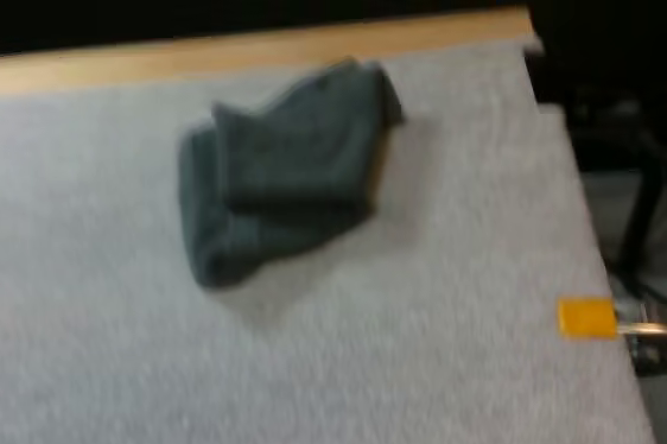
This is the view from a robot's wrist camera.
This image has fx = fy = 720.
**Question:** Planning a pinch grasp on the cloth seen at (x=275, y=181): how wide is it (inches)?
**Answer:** ~6.4 inches

